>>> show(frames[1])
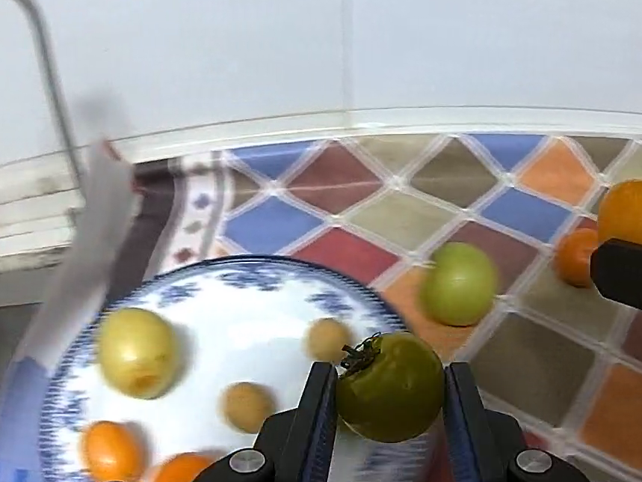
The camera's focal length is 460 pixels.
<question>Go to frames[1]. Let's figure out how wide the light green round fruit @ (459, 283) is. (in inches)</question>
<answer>Approx. 1.7 inches</answer>
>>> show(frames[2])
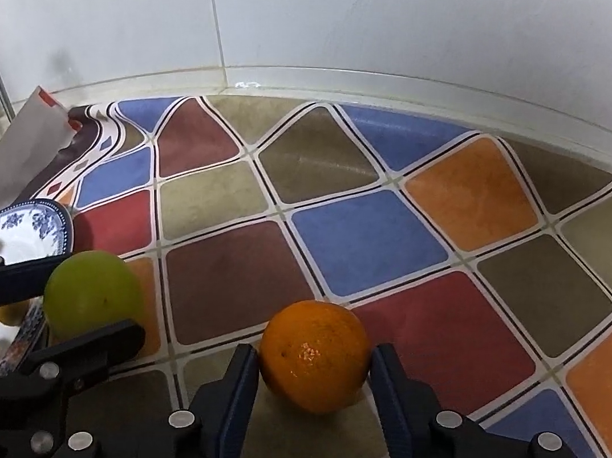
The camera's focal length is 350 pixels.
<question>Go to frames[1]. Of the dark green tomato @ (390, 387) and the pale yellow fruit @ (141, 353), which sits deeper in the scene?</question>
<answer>The pale yellow fruit</answer>
